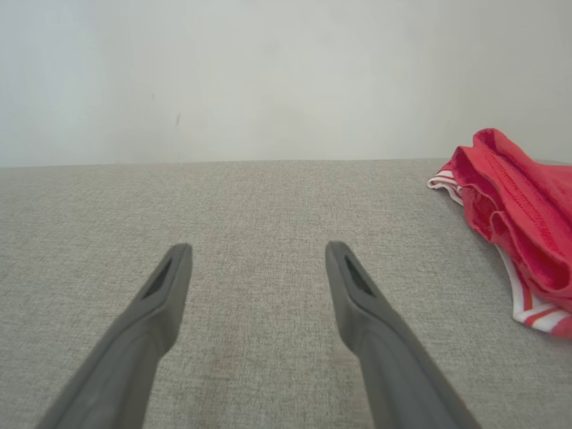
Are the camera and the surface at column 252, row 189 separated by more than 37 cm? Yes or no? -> no
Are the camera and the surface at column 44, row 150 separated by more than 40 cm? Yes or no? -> yes
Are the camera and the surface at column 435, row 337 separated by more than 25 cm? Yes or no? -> no
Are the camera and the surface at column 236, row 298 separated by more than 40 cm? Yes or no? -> no
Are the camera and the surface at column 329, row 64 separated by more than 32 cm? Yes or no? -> yes
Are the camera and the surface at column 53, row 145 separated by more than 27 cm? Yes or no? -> yes
